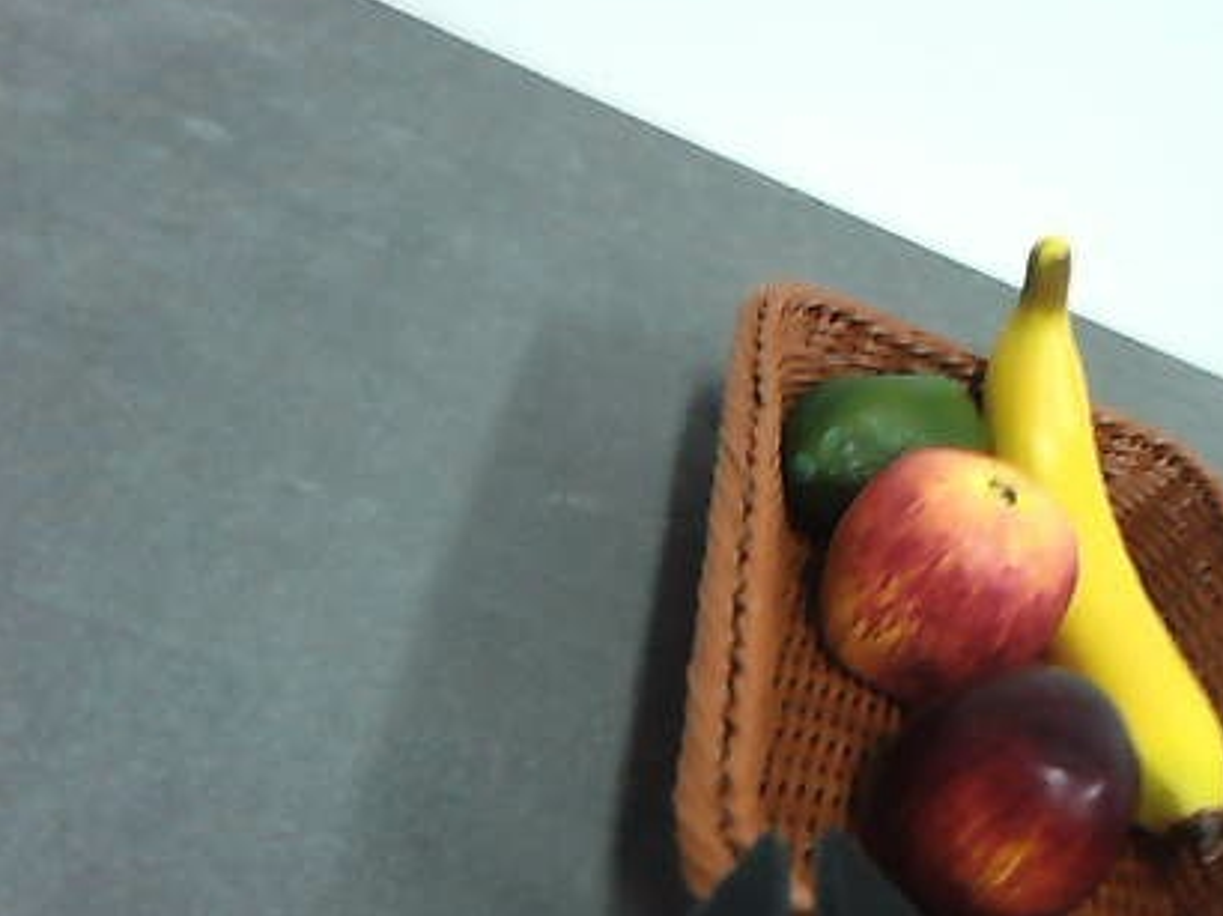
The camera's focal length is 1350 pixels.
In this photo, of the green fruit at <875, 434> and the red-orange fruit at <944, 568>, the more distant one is the green fruit.
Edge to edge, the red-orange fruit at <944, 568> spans 6.7 cm.
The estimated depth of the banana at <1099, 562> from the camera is 42.6 cm.
